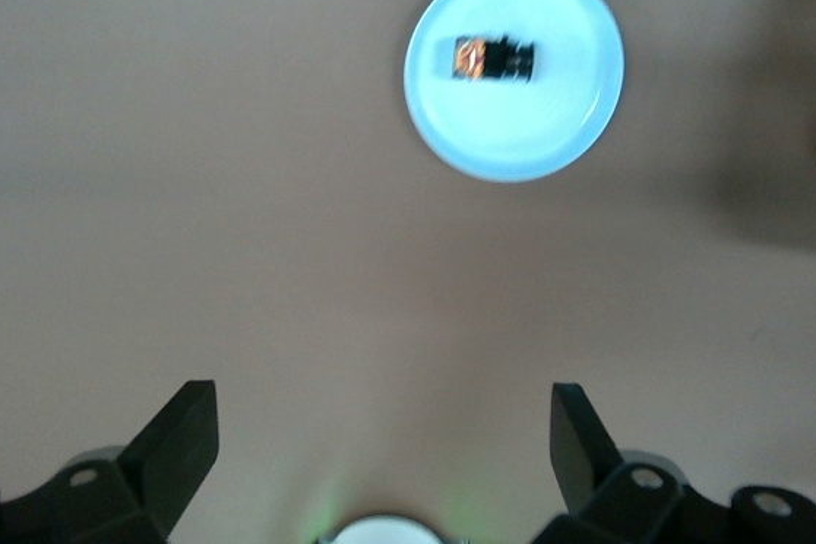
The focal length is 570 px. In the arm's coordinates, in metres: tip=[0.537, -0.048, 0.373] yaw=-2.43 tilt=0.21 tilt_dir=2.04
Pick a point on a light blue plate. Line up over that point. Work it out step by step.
Light blue plate: pixel (505, 130)
Going straight down, the gripper lands at: (429, 147)
Offset right in the picture ≈ 0.070 m
Offset up in the picture ≈ 0.016 m
Picture right, in the arm's axes = (cos(yaw), sin(yaw)) = (cos(-2.43), sin(-2.43)) = (-0.757, -0.653)
Picture up, in the arm's axes = (-sin(yaw), cos(yaw)) = (0.653, -0.757)
Move = offset right × picture right + offset up × picture up = 0.070 × (-0.757, -0.653) + 0.016 × (0.653, -0.757) = (-0.043, -0.058) m
Goal = tip + move = (0.537, -0.048) + (-0.043, -0.058) = (0.494, -0.106) m
Distance to move = √((-0.043)² + (-0.058)²) = 0.072 m
Lined up before the move (within 0.02 m)? 0.072 ≥ 0.02, so no
